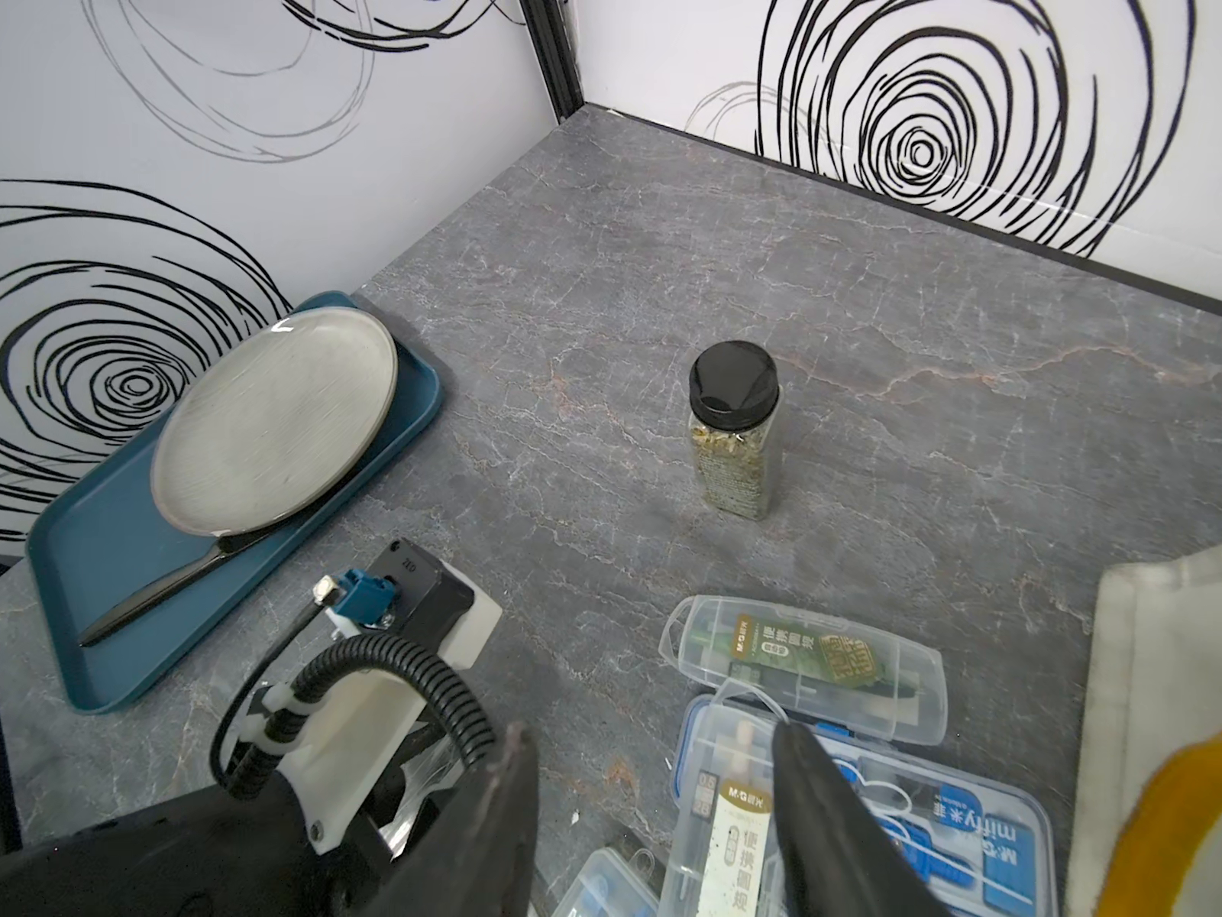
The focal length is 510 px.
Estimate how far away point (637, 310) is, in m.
0.423
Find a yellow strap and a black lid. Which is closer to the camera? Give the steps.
Yellow strap: at (1146, 876), depth ≈ 17.1 cm
Black lid: at (733, 374), depth ≈ 24.0 cm
Compare the depths: 17.1 < 24.0
Answer: yellow strap
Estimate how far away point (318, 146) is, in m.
0.491
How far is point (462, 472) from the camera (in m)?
0.377
